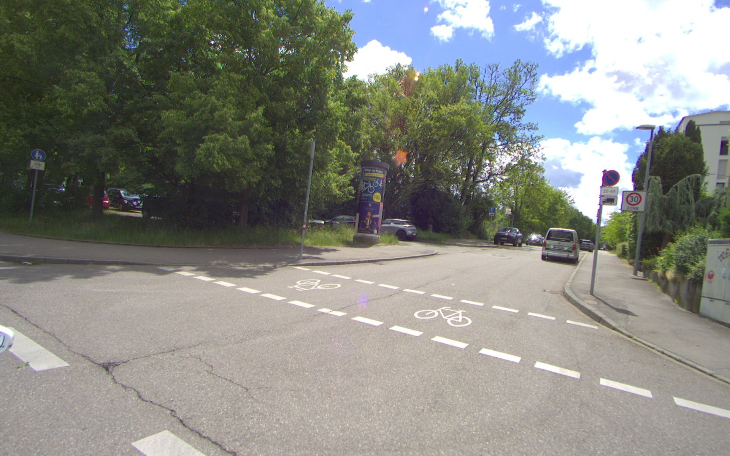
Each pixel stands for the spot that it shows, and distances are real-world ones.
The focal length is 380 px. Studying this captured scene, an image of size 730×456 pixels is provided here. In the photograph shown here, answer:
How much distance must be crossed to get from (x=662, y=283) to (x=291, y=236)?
14067mm

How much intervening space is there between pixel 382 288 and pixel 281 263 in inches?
141

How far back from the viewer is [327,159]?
1338cm

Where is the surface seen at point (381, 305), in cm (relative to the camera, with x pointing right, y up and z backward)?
(30, -128, -738)

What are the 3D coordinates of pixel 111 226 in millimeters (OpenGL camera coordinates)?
(-10826, 495, -15903)

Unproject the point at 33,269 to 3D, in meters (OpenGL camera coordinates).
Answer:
(-7.22, -0.66, -8.13)

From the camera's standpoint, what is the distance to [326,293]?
804 centimetres

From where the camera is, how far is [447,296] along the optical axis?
883cm

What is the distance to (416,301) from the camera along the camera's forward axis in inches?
313

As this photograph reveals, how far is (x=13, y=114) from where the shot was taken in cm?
1302

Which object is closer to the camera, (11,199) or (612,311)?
(612,311)

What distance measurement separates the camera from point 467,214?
3861 centimetres

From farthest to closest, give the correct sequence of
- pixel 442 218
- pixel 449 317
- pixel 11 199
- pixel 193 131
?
1. pixel 442 218
2. pixel 11 199
3. pixel 193 131
4. pixel 449 317

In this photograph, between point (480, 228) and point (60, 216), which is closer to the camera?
point (60, 216)

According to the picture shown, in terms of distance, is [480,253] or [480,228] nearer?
[480,253]

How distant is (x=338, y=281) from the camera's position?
31.2 feet

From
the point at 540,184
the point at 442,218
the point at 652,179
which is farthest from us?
the point at 540,184

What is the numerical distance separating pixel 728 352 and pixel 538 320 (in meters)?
2.76

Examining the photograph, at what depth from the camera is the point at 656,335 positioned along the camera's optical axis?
6762 mm

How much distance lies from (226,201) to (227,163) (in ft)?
17.9

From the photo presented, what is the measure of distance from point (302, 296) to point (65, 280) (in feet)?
14.5

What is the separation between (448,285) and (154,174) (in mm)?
11829

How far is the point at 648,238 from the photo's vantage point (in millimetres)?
19876
